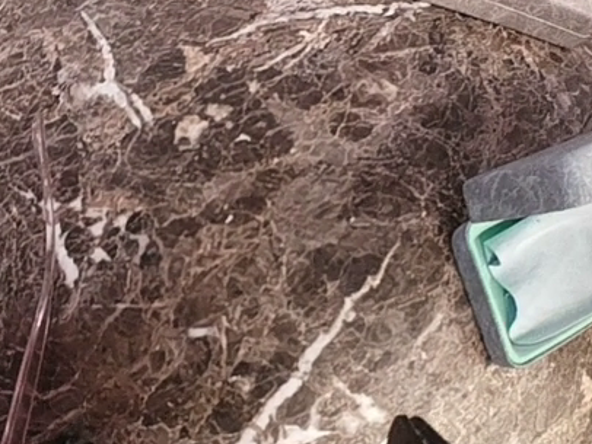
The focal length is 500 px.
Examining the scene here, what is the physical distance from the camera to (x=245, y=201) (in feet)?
0.655

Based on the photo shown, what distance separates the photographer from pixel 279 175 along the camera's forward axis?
205mm

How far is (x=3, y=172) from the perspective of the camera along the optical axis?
18.3cm

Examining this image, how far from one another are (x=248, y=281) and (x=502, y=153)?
0.137 metres

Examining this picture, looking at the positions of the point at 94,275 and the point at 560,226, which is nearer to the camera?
the point at 94,275

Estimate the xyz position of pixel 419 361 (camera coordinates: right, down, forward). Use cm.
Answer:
(5.1, 5.7, 19.7)

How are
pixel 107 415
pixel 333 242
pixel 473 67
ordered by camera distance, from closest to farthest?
1. pixel 107 415
2. pixel 333 242
3. pixel 473 67

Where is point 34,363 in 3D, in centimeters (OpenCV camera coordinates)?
(-9.8, 5.6, 16.8)

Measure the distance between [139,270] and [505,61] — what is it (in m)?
0.211

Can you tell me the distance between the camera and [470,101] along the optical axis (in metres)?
0.234

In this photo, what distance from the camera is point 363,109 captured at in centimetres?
22.1

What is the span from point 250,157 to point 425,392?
0.121 metres

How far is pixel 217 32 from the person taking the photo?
0.713ft

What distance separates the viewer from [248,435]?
0.177m

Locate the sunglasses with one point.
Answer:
(26, 386)

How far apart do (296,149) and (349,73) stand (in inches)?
1.87

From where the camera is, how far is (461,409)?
195mm

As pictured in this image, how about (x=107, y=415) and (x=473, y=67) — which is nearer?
(x=107, y=415)
